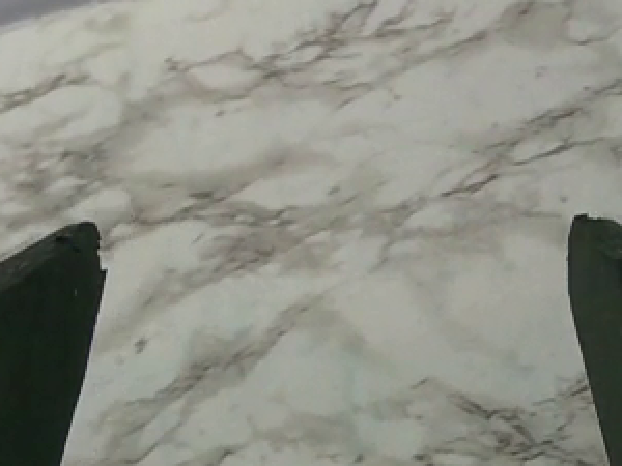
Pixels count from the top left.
- is the surface at (488,100) more distant from the lens than the surface at (7,444)
Answer in JSON.
- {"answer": true}
- Estimate how far the surface at (554,185) lies from the surface at (488,100) in the physical scene. (in centimeters) Answer in JSON.
- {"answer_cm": 6.8}
- Tell me: the surface at (61,1) or the surface at (554,185), which is nearer the camera? Answer in JSON.
- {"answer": "surface at (554,185)"}
- What's the camera depth reading for the surface at (181,59)? (in centimeters) Answer in JSON.
- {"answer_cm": 54.9}
- please estimate depth for the surface at (44,179)
(in centimeters) Answer in JSON.
- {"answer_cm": 53.5}
- The surface at (7,444) is how far from the surface at (370,423)? (in centimeters) Answer in JSON.
- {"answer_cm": 27.8}
- depth of the surface at (370,423)
(in centimeters) Answer in JSON.
- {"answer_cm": 38.1}
- What is the true 3D distance from the surface at (44,179) to the surface at (181,59)? (in centimeters) Answer in JSON.
- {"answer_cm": 11.8}
